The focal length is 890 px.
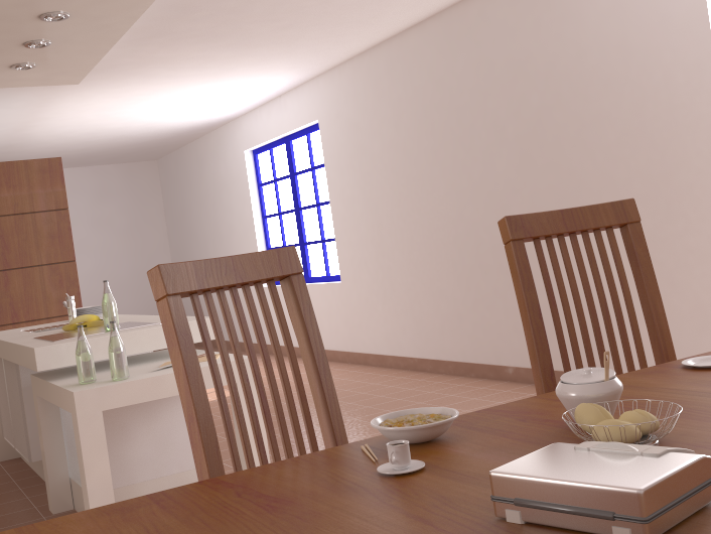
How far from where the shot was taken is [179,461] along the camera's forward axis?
3922 mm

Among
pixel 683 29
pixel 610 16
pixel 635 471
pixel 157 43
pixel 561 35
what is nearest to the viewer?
pixel 635 471

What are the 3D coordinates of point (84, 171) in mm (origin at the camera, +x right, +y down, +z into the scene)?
(-3522, -1235, 11364)

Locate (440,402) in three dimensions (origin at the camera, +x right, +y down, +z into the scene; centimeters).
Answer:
(52, 83, 553)

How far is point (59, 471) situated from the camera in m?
4.08

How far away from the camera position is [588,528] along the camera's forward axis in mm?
892

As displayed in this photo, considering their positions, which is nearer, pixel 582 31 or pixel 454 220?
pixel 582 31

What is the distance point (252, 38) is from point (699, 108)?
2.92 m

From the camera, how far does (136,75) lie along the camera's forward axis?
6.50m

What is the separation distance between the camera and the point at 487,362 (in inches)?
242

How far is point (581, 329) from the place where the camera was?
198cm

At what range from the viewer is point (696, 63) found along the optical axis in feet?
14.4

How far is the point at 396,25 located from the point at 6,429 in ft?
12.1

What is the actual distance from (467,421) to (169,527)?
56 cm

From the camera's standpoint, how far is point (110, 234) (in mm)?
11498

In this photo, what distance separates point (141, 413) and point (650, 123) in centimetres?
291

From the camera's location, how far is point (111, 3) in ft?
13.9

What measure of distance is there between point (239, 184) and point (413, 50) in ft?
11.8

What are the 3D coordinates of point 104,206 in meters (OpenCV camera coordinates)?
(-3.28, -0.80, 11.47)

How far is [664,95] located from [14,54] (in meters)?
3.49

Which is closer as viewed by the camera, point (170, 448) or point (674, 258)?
point (170, 448)

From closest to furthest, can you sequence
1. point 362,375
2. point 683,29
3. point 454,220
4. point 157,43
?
point 683,29
point 157,43
point 454,220
point 362,375

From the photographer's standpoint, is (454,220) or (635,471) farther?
(454,220)
